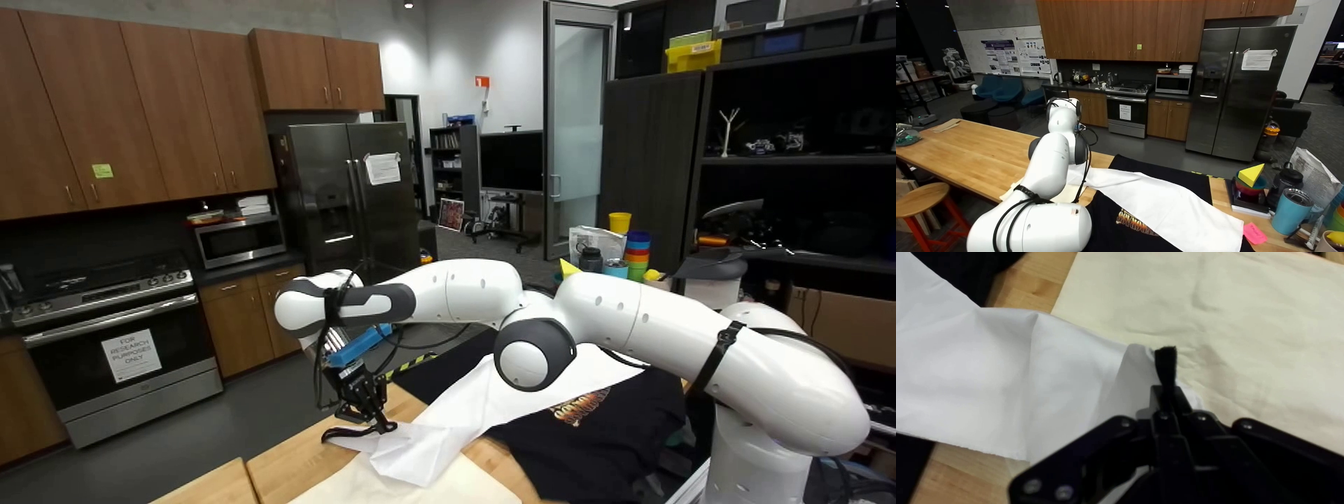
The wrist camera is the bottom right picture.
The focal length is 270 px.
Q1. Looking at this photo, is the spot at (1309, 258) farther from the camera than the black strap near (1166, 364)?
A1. yes

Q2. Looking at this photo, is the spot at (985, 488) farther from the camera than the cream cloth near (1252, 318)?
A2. no

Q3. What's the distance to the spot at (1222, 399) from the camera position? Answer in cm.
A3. It's 29.2 centimeters away.

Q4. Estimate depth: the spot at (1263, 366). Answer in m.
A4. The depth is 0.302 meters.

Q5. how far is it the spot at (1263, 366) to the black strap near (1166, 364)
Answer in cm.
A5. It's about 20.0 centimeters.

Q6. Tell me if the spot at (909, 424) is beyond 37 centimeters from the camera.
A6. no

